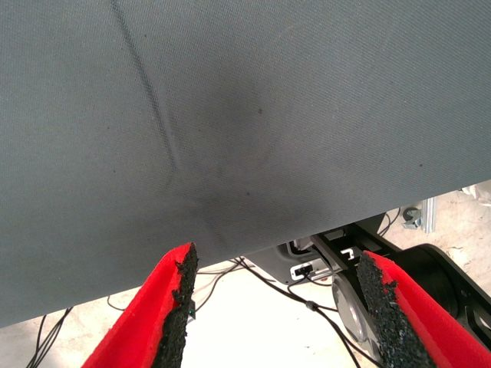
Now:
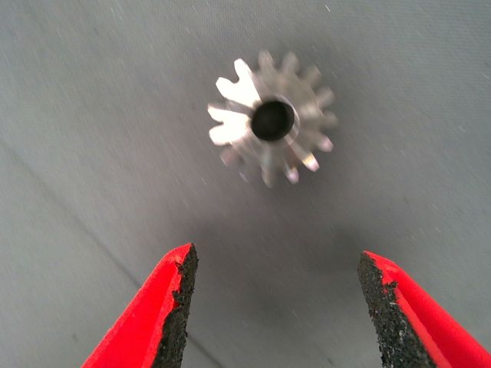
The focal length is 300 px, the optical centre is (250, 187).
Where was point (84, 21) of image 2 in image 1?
out of view
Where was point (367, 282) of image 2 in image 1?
on the gripper
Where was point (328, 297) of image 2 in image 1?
[281, 17]
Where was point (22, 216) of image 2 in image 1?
out of view
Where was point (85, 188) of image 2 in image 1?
out of view
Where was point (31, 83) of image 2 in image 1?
out of view
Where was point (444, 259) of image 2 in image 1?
[397, 26]
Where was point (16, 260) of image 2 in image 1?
out of view
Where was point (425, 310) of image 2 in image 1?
on the gripper
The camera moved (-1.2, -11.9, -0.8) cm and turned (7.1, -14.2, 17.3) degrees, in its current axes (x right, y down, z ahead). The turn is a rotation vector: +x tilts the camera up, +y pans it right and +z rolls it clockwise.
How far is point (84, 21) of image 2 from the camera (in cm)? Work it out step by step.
In image 1: out of view, so can't triangulate
Estimated depth: about 10.5 cm
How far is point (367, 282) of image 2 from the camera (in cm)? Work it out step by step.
In image 1: it moves with the camera, so can't triangulate
Estimated depth: about 9.4 cm
